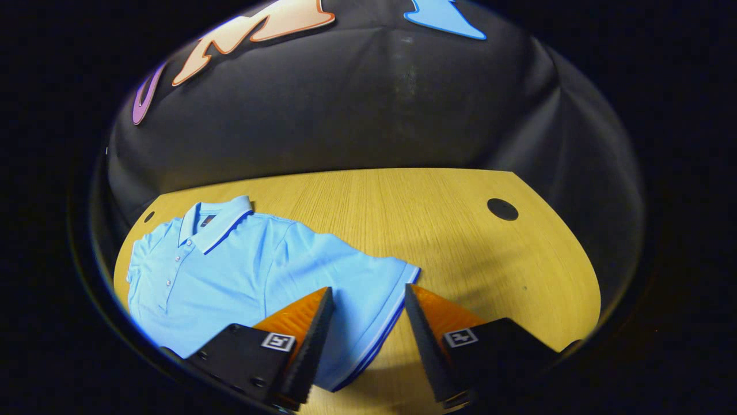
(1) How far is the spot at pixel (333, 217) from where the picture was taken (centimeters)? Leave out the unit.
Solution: 22.4
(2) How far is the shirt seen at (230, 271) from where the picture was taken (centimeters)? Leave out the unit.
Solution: 14.8
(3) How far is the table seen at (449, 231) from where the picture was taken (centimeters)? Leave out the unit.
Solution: 19.6
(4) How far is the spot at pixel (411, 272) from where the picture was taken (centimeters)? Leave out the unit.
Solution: 15.0
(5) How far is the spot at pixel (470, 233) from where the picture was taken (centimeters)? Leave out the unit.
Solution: 19.1
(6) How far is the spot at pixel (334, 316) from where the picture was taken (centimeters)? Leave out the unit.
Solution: 12.6
